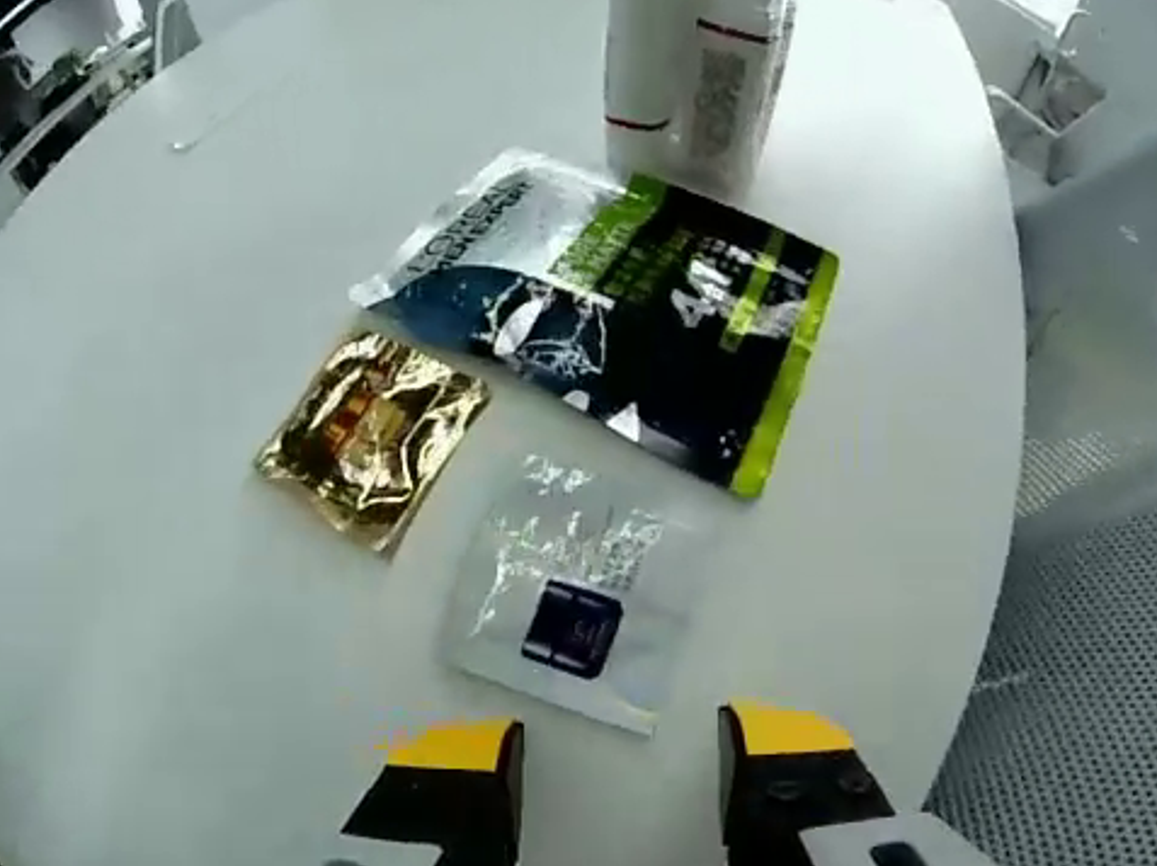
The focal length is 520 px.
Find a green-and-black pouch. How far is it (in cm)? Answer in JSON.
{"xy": [619, 321], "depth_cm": 16.7}
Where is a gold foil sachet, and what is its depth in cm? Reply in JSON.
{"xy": [367, 418], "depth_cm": 15.5}
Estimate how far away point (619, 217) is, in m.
0.19
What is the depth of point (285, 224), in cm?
19.7
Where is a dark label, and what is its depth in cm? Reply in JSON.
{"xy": [566, 600], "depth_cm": 13.5}
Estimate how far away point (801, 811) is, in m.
0.06
